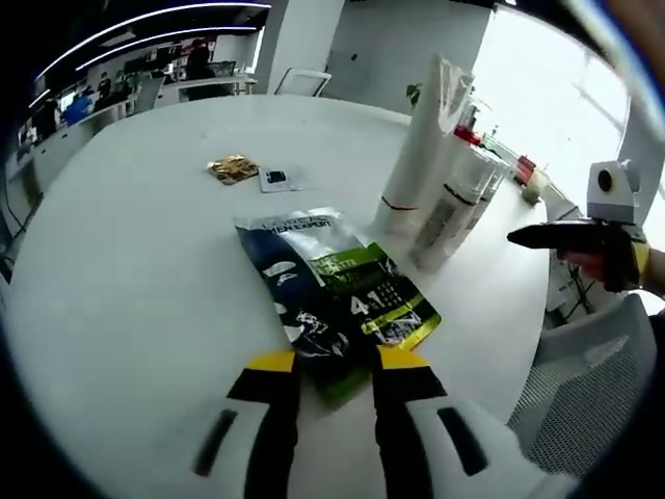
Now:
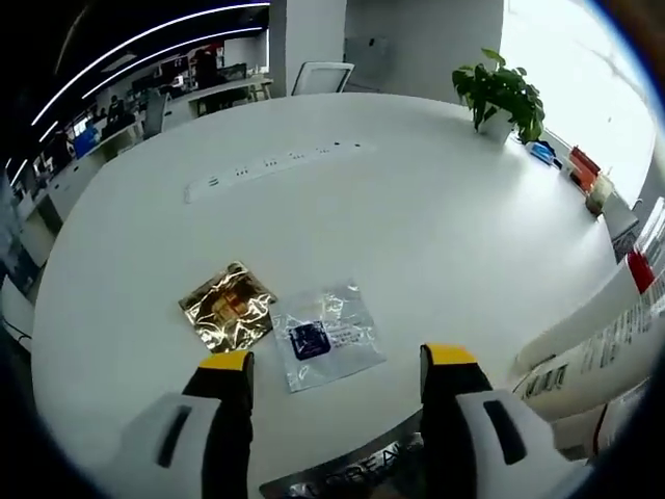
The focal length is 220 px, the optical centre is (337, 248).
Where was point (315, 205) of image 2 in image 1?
[285, 143]
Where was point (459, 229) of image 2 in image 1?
[372, 163]
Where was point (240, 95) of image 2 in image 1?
[224, 91]
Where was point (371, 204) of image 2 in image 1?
[318, 147]
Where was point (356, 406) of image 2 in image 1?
[296, 201]
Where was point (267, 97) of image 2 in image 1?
[250, 94]
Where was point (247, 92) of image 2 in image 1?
[231, 89]
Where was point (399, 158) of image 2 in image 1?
[344, 134]
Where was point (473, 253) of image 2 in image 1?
[378, 172]
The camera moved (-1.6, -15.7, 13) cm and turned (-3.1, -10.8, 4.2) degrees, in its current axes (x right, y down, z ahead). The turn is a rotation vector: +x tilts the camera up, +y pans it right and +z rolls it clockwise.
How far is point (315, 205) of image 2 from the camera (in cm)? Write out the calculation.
Match in image 1: (285, 143)
Lens distortion: too large to triangulate
Depth by eye: about 22.5 cm
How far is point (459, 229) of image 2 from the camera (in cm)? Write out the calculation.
Match in image 1: (372, 163)
Lens distortion: too large to triangulate
Depth by eye: about 21.3 cm
